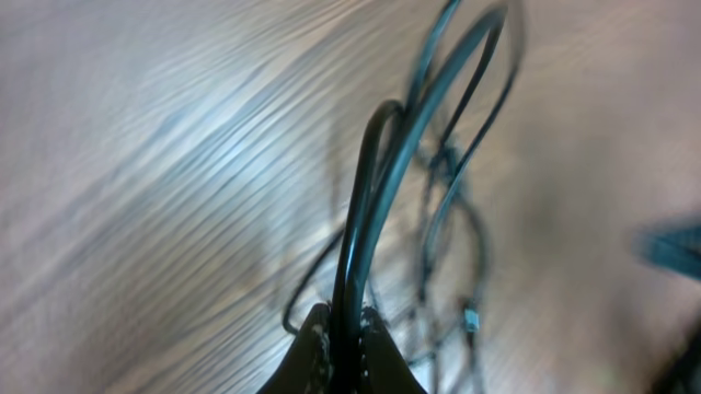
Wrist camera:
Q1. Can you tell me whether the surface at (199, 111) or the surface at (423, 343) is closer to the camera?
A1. the surface at (199, 111)

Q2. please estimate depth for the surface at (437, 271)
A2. 29.8 centimetres

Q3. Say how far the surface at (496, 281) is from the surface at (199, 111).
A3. 28.0 centimetres

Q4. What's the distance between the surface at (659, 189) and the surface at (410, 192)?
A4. 32.0 centimetres

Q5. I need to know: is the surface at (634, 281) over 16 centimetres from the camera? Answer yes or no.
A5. yes

